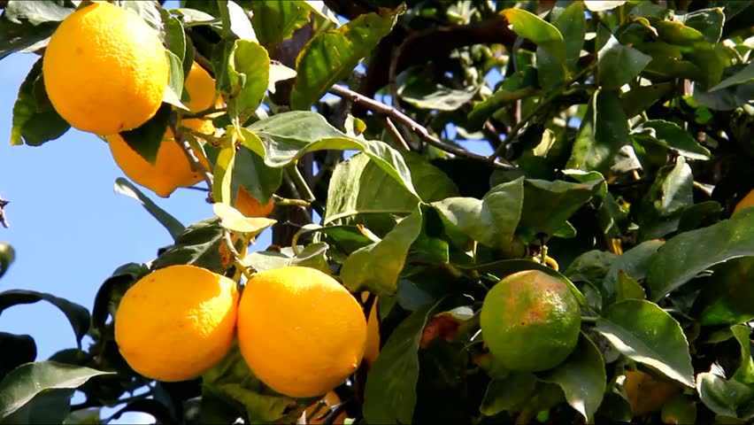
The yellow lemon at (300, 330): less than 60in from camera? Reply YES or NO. YES
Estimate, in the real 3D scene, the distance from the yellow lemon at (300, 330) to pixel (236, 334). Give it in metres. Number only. 0.048
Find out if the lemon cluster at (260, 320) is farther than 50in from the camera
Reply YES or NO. NO
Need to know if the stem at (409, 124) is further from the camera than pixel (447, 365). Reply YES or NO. YES
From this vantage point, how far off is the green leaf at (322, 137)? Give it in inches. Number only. 31.8
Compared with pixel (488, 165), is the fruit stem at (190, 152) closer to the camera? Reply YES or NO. YES
